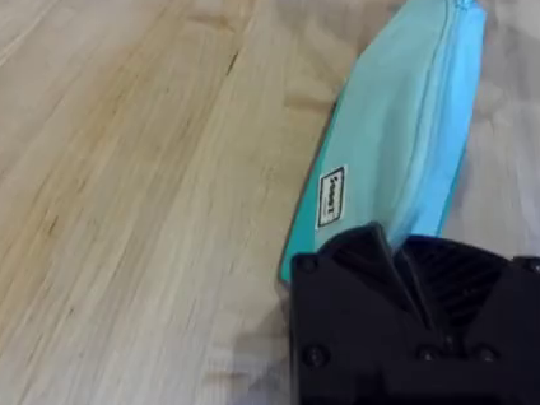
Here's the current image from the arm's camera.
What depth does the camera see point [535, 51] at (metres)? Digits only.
0.438
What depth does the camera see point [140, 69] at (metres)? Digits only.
0.327
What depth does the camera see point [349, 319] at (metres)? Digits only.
0.120
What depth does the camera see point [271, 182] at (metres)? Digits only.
0.294
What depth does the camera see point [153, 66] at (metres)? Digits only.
0.330
